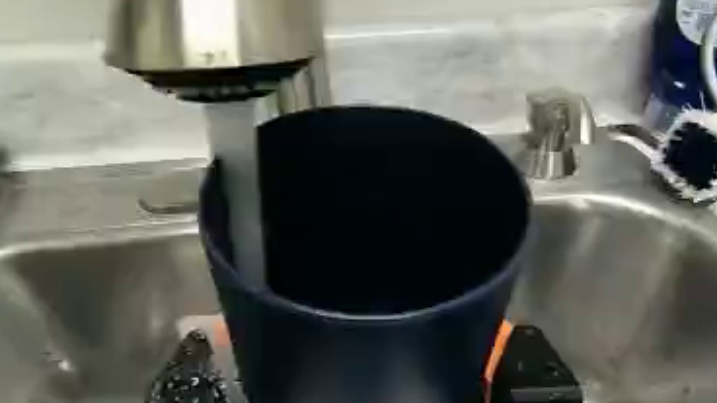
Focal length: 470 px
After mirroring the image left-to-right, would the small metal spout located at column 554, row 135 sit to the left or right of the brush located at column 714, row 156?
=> Right.
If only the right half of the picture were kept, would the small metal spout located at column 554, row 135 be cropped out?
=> No.
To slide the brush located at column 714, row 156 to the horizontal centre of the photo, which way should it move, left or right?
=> Left.
